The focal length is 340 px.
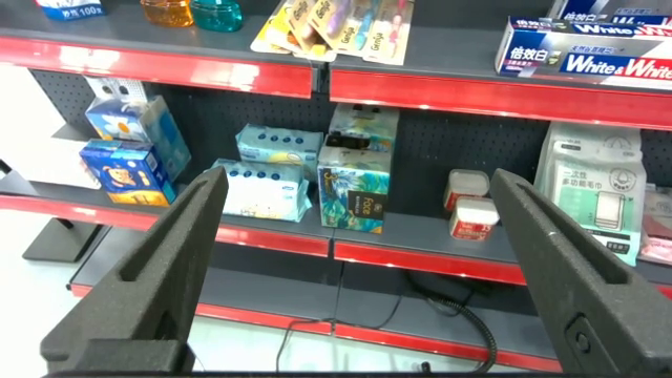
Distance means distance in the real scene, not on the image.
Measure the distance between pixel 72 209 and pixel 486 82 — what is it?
35.31 inches

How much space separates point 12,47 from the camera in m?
0.489

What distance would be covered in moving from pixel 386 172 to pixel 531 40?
0.956 feet

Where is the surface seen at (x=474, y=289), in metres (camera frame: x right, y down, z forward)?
(0.410, 0.292, 1.032)

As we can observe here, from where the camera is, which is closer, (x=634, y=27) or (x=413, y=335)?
(x=634, y=27)

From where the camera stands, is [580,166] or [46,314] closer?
[580,166]

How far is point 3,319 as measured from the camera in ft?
3.550

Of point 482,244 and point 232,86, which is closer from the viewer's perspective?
point 232,86

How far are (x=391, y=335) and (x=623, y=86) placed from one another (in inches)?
30.76

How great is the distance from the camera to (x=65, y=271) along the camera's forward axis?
118.6cm

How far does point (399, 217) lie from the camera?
77.3cm

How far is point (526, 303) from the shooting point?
3.337 ft

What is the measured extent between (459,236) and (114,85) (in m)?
0.797

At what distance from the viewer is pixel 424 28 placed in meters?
0.512

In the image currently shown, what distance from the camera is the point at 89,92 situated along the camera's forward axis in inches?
30.66

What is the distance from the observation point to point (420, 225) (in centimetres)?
76.0

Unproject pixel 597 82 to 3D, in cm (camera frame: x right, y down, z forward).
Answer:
(31.2, -13.3, 41.1)

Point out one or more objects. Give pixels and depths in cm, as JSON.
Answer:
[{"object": "green box", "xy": [357, 180], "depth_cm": 62.5}, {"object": "blue box", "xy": [127, 167], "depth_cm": 69.0}]
